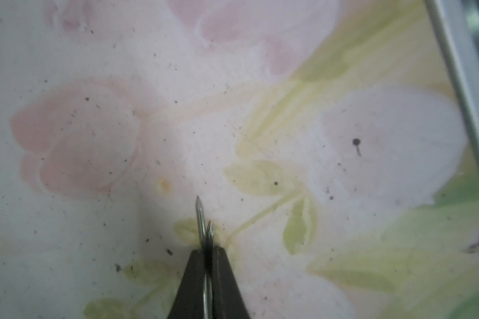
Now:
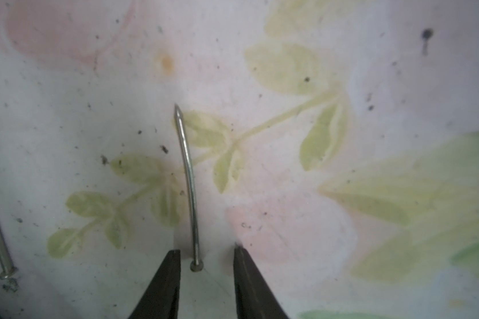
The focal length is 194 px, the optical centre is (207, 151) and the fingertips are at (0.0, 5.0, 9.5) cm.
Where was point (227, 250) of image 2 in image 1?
out of view
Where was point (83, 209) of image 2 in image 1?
[99, 316]
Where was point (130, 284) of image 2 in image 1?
out of view
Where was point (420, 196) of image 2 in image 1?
[396, 264]
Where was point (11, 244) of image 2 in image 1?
out of view
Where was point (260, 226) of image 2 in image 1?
[263, 311]
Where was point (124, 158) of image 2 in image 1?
[135, 264]
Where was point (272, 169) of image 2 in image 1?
[263, 257]
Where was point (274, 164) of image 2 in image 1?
[264, 252]
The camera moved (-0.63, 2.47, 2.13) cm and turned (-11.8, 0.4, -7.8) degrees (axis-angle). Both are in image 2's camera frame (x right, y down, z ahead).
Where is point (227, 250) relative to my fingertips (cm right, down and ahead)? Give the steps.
Match in image 1: out of view, so can't triangulate
Estimated depth ≈ 9.8 cm
Right of the camera ≈ 1.0 cm
Down from the camera ≈ 4.7 cm
From the fingertips = (right, down, depth) - fingertips = (1.0, 4.7, 9.8) - (0.0, 5.0, 9.5) = (1.0, -0.3, 0.3) cm
Between the fingers? yes
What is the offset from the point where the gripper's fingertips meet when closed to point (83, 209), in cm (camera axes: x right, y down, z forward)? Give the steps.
Match in image 1: (99, 316)
Lens distortion: small, but non-square pixels can throw off triangulation
Estimated depth ≈ 9.7 cm
Right of the camera ≈ -6.2 cm
Down from the camera ≈ 2.7 cm
From the fingertips = (right, down, depth) - fingertips = (-6.2, 2.7, 9.7) - (0.0, 5.0, 9.5) = (-6.2, -2.3, 0.2) cm
Between the fingers? no
